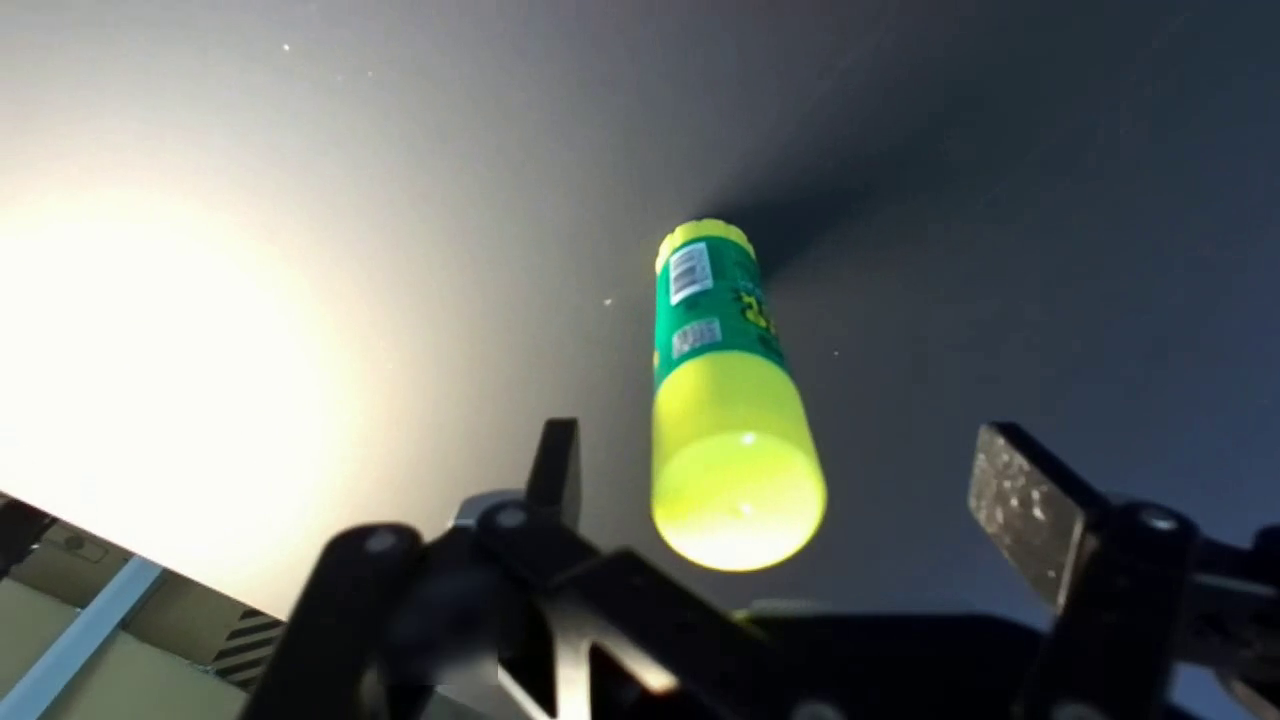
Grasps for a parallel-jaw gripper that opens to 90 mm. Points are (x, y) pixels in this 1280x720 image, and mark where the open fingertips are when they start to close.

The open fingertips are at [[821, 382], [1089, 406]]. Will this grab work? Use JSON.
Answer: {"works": false, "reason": "finger_hits_object"}

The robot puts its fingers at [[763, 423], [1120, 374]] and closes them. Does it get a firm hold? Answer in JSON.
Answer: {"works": false, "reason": "finger_hits_object"}

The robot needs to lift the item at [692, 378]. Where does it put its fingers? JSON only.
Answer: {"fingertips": [[601, 431], [851, 394]]}

